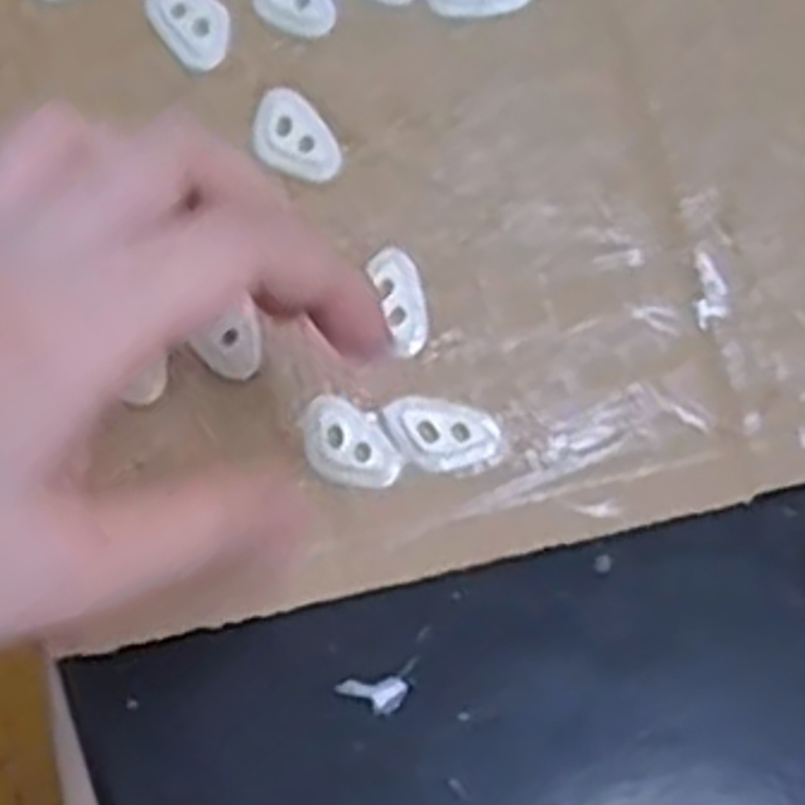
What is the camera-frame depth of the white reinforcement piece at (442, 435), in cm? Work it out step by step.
Edge pixels: (386, 431), (504, 441)
Physical span across the view ~ 2.7 cm
Span in pixels = sqrt((504 - 386)**2 + (441 - 431)**2) = 118 px
Focal length ~ 1420 px
Distance = focal length * physical span / span in pixels = 1420 * 2.7 / 118 = 32.5 cm
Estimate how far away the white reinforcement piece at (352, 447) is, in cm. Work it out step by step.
Edge pixels: (304, 454), (400, 454)
Physical span across the view ~ 2.2 cm
Span in pixels = 400 - 304 = 96 px
Distance = focal length * physical span / span in pixels = 1420 * 2.2 / 96 = 32.5 cm
